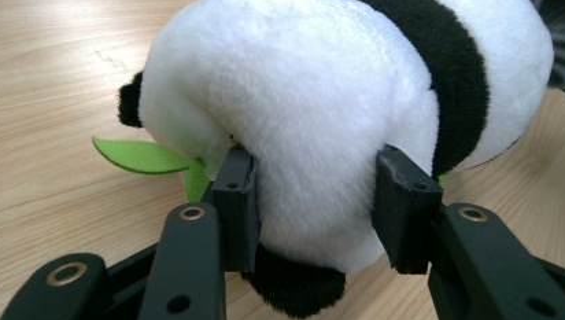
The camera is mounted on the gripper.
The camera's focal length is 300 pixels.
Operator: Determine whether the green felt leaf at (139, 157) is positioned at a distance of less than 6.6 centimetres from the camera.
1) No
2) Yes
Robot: 1
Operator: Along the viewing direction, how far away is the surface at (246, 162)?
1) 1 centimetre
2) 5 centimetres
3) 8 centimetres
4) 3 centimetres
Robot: 3
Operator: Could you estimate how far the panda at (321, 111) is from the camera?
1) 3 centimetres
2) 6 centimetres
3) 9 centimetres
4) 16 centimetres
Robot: 3
